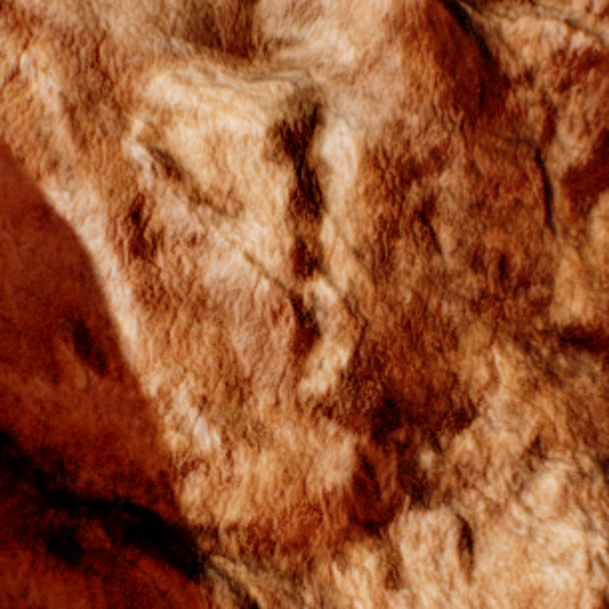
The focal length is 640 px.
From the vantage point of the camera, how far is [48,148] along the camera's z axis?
5028 millimetres

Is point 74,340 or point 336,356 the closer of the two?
point 74,340

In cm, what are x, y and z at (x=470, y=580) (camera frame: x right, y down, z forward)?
(145, 246, 551)

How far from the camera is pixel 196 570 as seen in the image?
4620 mm

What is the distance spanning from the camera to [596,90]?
21.4ft

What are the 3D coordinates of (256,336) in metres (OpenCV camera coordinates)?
(-0.41, 0.29, 5.17)

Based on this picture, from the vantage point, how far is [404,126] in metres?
5.85

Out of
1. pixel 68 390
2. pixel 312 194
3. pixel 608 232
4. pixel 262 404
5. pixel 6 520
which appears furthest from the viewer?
pixel 608 232

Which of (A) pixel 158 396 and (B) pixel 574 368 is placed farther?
(B) pixel 574 368

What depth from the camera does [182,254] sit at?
5.10 metres

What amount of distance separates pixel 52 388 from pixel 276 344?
1.79 metres

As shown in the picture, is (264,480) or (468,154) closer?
(264,480)

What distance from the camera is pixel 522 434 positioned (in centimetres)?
591

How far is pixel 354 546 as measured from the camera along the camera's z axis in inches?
209

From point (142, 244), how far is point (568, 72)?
13.9 ft

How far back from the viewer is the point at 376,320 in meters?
5.47

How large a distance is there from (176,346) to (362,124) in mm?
2470

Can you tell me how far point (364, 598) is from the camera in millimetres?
5173

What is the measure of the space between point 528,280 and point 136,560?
4.29m

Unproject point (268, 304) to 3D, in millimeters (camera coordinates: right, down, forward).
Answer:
(-312, 31, 5215)

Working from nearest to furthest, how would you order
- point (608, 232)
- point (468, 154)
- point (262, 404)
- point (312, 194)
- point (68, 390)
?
point (68, 390) → point (262, 404) → point (312, 194) → point (468, 154) → point (608, 232)

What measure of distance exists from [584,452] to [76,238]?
193 inches

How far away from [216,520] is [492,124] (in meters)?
4.23
